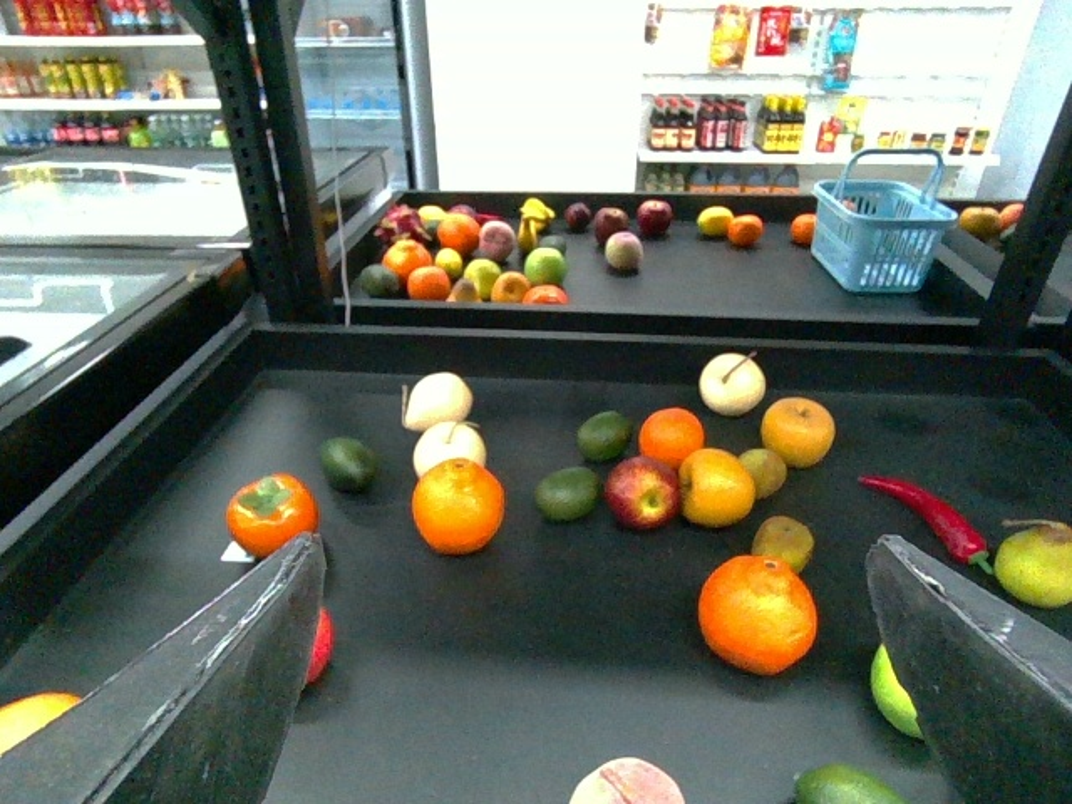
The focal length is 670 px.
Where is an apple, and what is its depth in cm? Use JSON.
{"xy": [642, 491], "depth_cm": 71.1}
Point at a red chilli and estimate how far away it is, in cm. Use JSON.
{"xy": [928, 515], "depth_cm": 73.3}
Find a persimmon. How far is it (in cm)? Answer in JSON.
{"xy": [270, 511], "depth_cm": 67.8}
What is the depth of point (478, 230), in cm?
154.6
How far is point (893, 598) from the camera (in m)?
0.095
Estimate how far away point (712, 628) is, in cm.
57.4
